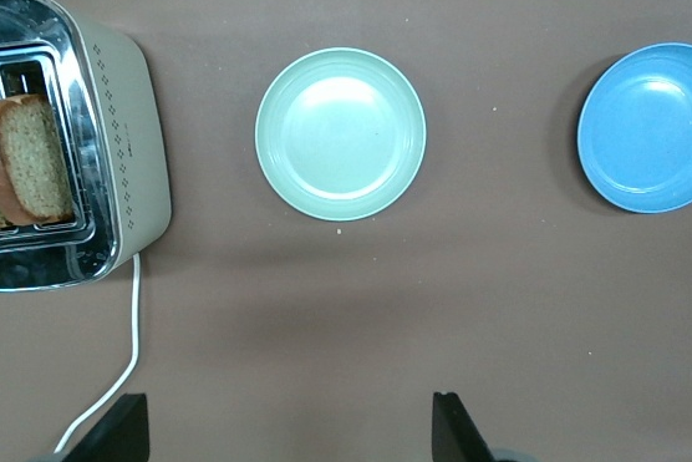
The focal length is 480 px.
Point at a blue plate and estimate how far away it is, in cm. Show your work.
Position in the image: (649, 115)
Edges: (647, 47), (647, 212)
Apparent span = 212 − 47 = 165 px
Real span ≈ 19.3 cm
Distance = focal length × real span ÷ apparent span = 480 × 19.3 ÷ 165 = 56.1 cm
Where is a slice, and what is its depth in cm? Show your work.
Position in the image: (18, 147)
Edges: (6, 100), (36, 223)
Apparent span = √((36 − 6)² + (223 − 100)²) = 127 px
Real span ≈ 9.9 cm
Distance = focal length × real span ÷ apparent span = 480 × 9.9 ÷ 127 = 37.4 cm
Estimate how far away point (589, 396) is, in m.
0.656
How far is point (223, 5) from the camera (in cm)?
55.2
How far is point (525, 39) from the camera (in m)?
0.564
